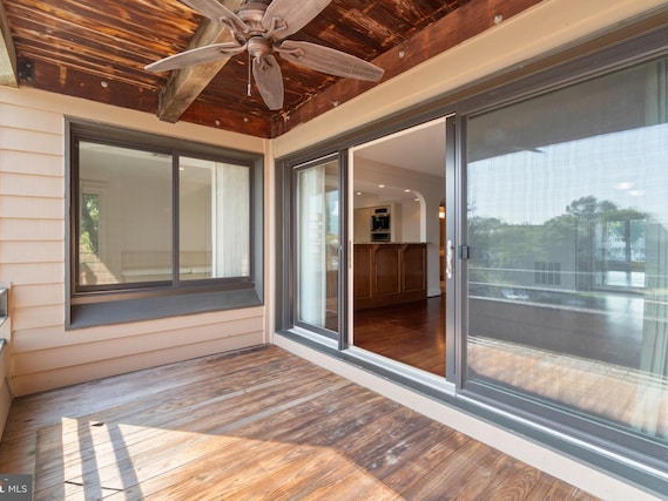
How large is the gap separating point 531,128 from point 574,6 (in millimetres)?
565

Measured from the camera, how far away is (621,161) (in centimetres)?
154

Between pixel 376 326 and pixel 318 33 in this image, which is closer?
pixel 318 33

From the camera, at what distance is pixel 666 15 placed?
1.37 meters

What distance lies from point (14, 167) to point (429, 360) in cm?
385

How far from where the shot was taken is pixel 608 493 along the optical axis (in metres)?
1.47

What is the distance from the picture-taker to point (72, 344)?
2664 millimetres

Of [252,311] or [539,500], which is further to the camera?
[252,311]

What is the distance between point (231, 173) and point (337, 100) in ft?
5.46

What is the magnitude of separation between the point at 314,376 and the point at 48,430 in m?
1.89

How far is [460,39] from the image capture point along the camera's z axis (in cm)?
202

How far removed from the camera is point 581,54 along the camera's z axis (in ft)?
5.24

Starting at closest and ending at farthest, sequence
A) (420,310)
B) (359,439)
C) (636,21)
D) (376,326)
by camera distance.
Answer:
(636,21) < (359,439) < (376,326) < (420,310)

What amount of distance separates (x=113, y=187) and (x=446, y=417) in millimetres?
3611

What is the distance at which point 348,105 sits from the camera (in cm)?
286

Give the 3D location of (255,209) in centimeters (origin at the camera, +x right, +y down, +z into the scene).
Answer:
(-100, -52, 393)

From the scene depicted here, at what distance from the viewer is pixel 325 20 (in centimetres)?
208

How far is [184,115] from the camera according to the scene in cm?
323

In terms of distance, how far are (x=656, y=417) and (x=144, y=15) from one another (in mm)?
3550

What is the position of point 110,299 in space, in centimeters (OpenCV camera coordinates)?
(-217, 48, 299)

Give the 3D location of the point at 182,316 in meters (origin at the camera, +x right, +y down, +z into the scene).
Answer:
(-1.57, 0.68, 3.20)

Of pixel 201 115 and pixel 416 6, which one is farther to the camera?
pixel 201 115

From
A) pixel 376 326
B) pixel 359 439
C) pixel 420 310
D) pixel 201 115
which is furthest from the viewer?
pixel 420 310
